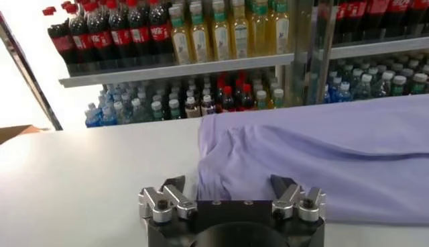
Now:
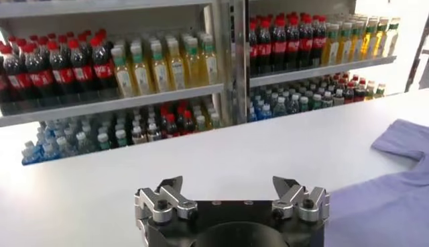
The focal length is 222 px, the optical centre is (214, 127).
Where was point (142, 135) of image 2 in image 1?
[195, 107]
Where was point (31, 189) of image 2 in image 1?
[65, 160]
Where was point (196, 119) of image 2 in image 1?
[255, 94]
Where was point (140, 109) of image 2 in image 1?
[195, 78]
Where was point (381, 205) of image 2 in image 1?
out of view
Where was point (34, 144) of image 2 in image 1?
[96, 106]
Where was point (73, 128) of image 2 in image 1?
[129, 94]
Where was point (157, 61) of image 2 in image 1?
[218, 23]
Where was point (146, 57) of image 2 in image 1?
[206, 18]
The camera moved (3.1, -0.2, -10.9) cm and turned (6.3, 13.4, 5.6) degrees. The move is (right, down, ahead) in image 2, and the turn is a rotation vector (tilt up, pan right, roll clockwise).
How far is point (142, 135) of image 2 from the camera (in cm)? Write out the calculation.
In image 1: (195, 107)
Lens distortion: small
Without the rotation = (195, 107) rotated by (-6.3, -13.4, -5.6) degrees = (140, 136)
Shift in x = 140 - 142 = -2 px, too small to triangulate
Depth: about 98.1 cm
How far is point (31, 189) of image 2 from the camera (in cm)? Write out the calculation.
In image 1: (65, 160)
Lens distortion: small
Without the rotation = (65, 160) rotated by (-6.3, -13.4, -5.6) degrees = (-26, 217)
Shift in x = -26 - 31 = -57 px
Pixels from centre = -26 - 214 = -240 px
Depth = (focal length * move right - pixels from centre * move ahead) / shift = (222 * 3.1 - (-240) * (-10.9)) / (-57) = (688.2 - 2616) / (-57) = -1927.8 / (-57) = 33.8 cm
